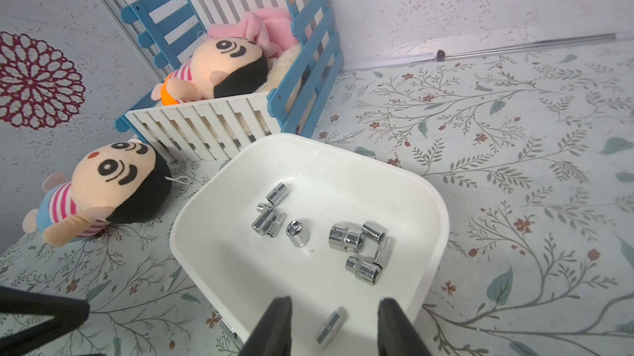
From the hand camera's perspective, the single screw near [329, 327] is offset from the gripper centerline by 127 millimeters down.
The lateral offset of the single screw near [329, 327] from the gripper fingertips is 3 millimeters left.
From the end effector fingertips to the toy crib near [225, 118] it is 333 millimeters.
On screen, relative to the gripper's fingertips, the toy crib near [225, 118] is higher.
